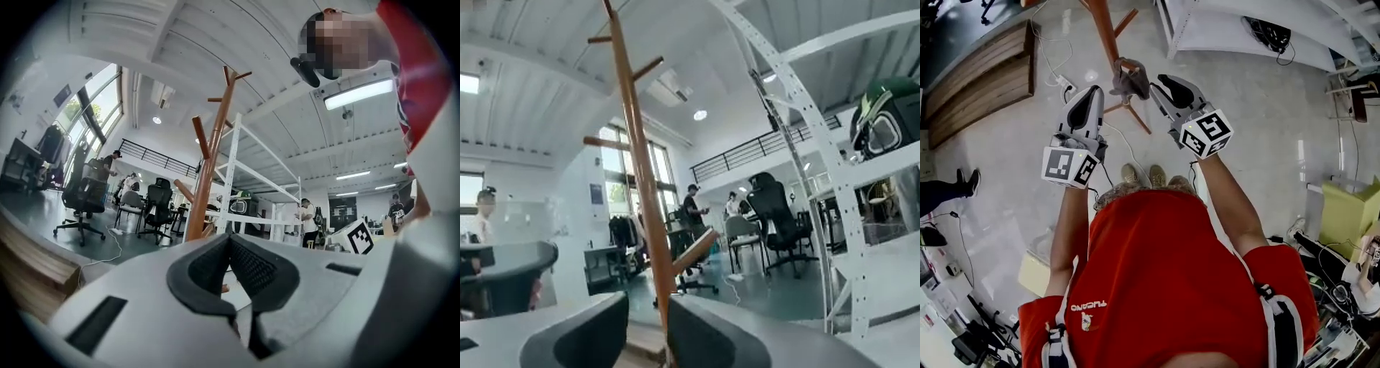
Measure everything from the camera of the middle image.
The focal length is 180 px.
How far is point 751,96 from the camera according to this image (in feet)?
20.098

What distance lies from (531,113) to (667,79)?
3710mm

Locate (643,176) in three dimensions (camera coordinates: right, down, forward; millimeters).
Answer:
(-73, -13, 271)

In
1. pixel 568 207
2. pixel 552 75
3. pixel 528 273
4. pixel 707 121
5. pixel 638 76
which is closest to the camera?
pixel 528 273

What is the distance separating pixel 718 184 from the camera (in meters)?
7.115

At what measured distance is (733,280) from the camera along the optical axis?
2.093 meters

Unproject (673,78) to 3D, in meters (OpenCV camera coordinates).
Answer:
(-0.347, -2.907, 4.533)

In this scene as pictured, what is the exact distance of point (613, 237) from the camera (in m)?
3.312

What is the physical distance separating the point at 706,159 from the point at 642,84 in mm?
5579

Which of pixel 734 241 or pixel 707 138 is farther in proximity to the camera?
pixel 707 138

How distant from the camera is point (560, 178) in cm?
267.6

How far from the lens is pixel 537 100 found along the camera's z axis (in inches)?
61.72

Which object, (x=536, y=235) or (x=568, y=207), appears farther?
(x=568, y=207)

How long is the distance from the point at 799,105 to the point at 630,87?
47.5cm

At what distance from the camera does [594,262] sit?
2660 millimetres

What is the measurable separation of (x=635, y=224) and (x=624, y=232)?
14.78 inches

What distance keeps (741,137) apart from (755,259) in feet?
16.015

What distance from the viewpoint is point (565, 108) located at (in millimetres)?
1901

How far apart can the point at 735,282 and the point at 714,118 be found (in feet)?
20.387

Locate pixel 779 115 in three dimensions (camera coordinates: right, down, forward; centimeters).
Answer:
(55.6, -42.4, 104.2)

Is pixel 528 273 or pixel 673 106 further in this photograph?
pixel 673 106

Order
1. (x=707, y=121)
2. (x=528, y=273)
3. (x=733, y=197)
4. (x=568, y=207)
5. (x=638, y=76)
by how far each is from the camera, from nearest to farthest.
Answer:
1. (x=528, y=273)
2. (x=638, y=76)
3. (x=568, y=207)
4. (x=733, y=197)
5. (x=707, y=121)

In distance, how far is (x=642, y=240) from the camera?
3974 millimetres
